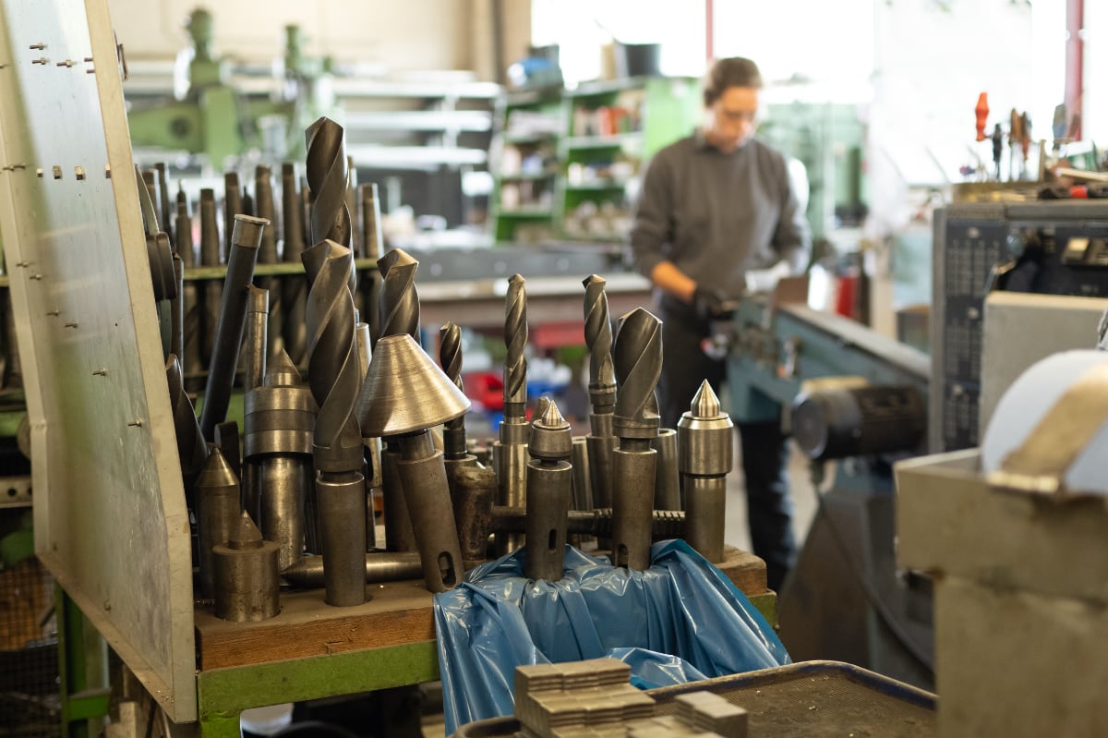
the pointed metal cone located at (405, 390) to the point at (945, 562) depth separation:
0.49 m
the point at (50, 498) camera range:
2.29 m
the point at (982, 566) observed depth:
1.33 m
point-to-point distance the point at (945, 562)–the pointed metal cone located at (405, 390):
0.65 m
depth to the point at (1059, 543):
1.30 m
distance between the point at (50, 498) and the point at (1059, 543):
1.38 m
